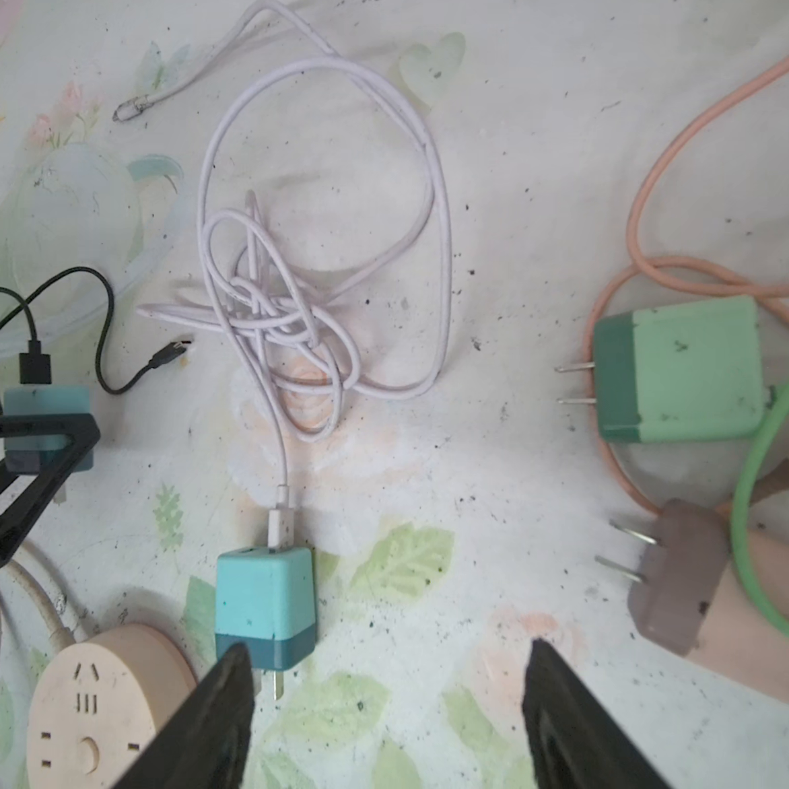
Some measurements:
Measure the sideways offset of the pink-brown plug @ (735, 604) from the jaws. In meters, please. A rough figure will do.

right by 0.10

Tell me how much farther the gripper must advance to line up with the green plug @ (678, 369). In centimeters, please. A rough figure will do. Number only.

7

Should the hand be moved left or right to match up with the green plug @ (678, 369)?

right

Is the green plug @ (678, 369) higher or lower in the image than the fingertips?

higher

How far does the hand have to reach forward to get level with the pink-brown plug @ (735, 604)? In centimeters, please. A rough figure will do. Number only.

3

